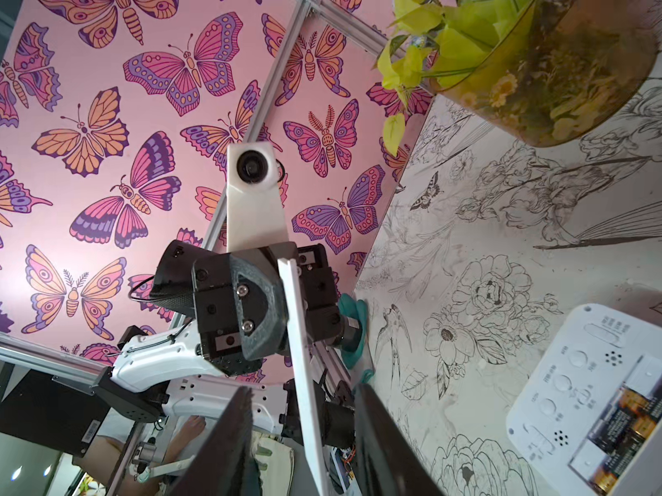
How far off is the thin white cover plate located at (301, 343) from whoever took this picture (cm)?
11 cm

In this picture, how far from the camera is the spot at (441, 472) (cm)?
37 cm

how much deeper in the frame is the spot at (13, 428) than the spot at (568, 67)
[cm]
28 cm

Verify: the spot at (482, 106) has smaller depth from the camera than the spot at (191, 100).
Yep

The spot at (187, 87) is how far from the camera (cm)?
63 cm

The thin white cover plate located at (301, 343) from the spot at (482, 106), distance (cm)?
38 cm

